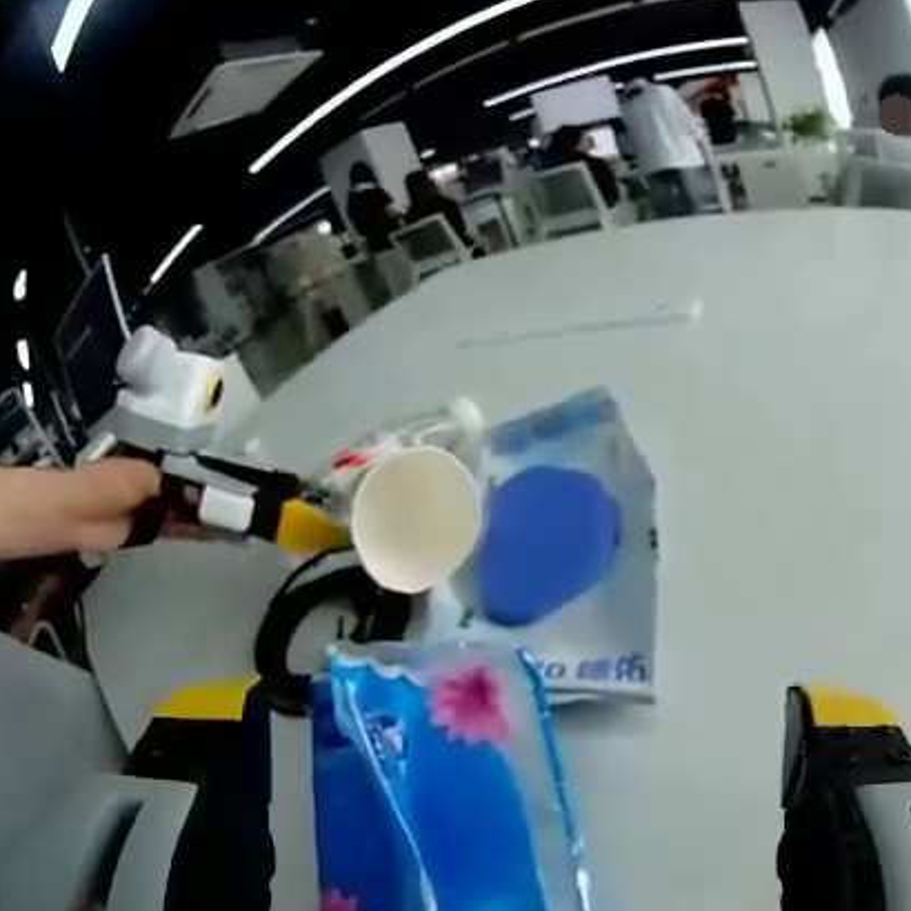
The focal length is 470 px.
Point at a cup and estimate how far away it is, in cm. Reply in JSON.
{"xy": [418, 514], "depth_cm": 23.6}
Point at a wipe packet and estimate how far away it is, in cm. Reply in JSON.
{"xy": [563, 536], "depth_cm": 24.9}
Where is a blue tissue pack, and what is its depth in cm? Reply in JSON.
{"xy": [447, 818], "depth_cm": 12.7}
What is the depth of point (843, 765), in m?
0.060
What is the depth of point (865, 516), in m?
0.195
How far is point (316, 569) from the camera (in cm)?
31.7
